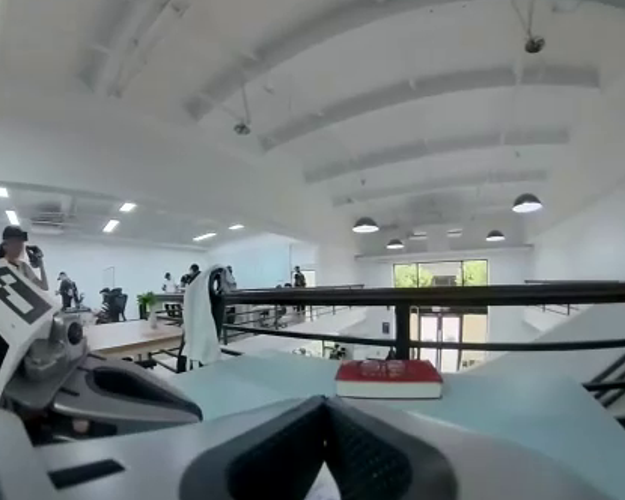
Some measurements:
[request] Estimate the real-world distance between the spot at pixel [386, 179] and the spot at pixel [402, 86].
[reply] 2.38 m.
[request] Which is nearer in depth, the spot at pixel [365, 208] or the spot at pixel [169, 181]?
[reply] The spot at pixel [169, 181].
[request] At what distance from the camera does the spot at pixel [402, 86] appear?
[reply] 2.89 m.
[request] Distance of the spot at pixel [386, 179] from the lens?
[reply] 5.10 m.
[request] In this picture, how far from the camera is the spot at pixel [326, 95]?
[reply] 3.13 m.
[request] Depth estimate for the spot at pixel [434, 377], please.
[reply] 0.45 m.
[request] Can you tell if the spot at pixel [292, 204] is more than 8 m away from the camera? (Y/N)
[reply] N.
